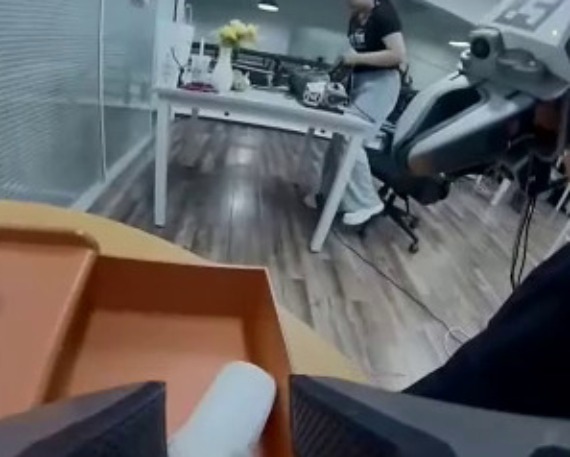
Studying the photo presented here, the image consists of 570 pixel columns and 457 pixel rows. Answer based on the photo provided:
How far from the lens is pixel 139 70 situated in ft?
6.361

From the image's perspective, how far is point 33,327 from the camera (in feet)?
0.366

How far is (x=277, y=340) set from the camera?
0.590 ft

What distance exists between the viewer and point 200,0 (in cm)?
334.3

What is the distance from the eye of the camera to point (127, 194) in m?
1.703

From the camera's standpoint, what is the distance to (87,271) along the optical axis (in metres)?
0.156

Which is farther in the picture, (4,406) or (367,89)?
(367,89)

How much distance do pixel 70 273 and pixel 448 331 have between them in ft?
5.531

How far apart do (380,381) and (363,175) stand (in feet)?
3.919

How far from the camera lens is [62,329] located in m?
0.120

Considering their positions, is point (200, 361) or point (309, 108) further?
point (309, 108)

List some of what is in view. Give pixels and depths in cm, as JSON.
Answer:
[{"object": "roll", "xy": [221, 429], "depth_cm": 12.8}]

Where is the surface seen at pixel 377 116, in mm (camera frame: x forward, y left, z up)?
(1618, -541, 637)

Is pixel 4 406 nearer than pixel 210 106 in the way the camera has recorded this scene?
Yes

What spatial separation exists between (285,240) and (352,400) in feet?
5.381

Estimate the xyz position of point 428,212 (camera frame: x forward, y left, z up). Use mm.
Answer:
(2642, -1336, 150)

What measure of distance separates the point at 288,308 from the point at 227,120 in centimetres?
307.6

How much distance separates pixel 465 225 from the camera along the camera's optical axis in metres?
2.625
